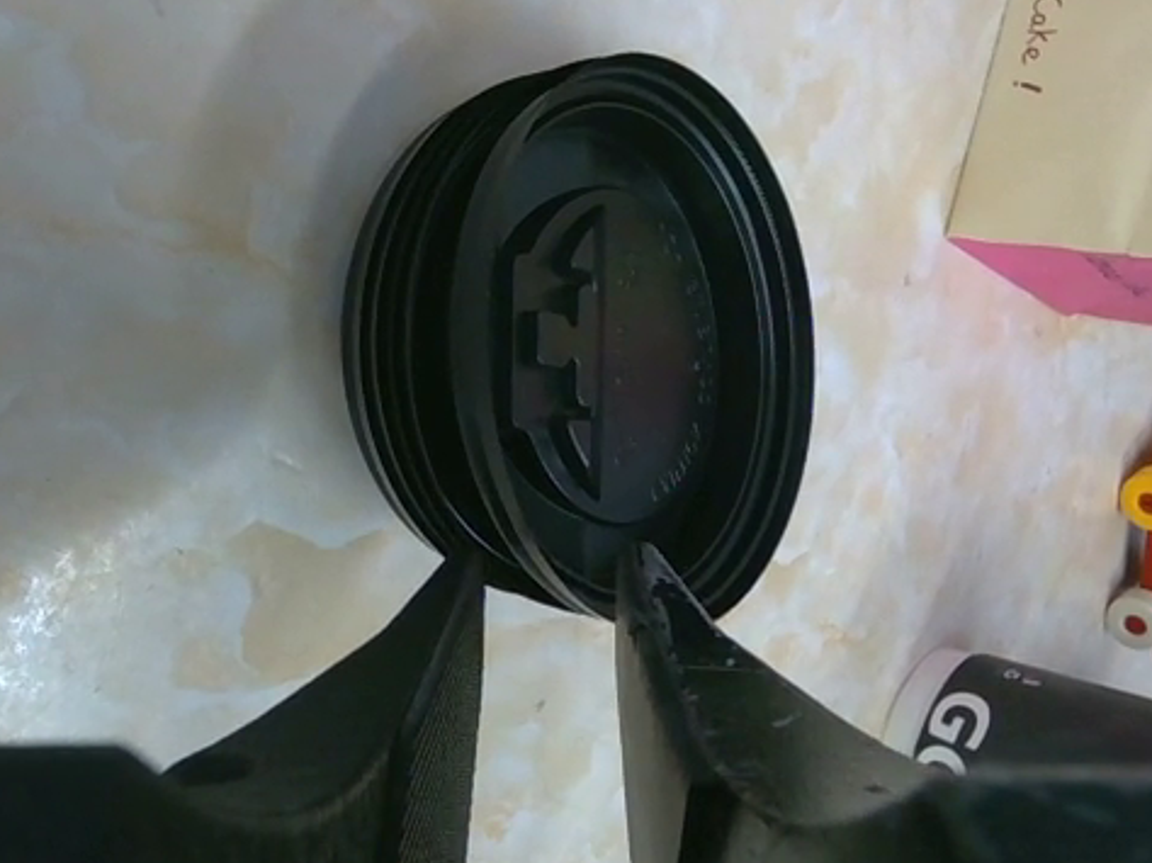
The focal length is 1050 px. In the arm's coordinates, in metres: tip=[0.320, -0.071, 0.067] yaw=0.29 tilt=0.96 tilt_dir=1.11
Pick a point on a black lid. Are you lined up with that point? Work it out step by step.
Black lid: pixel (579, 297)
Going straight down, the gripper lands at: (443, 530)
Error right in the image ≈ 0.023 m
Error up in the image ≈ 0.036 m
Image right, in the arm's axes = (cos(yaw), sin(yaw)) = (cos(0.29), sin(0.29)) = (0.958, 0.286)
Image up, in the arm's axes = (-sin(yaw), cos(yaw)) = (-0.286, 0.958)
Move = error right × image right + error up × image up = 0.023 × (0.958, 0.286) + 0.036 × (-0.286, 0.958) = (0.012, 0.041) m
Goal = tip + move = (0.320, -0.071) + (0.012, 0.041) = (0.332, -0.030) m
Distance to move = √(0.012² + 0.041²) = 0.043 m
Lined up (within 0.02 m)? 0.043 ≥ 0.02, so no
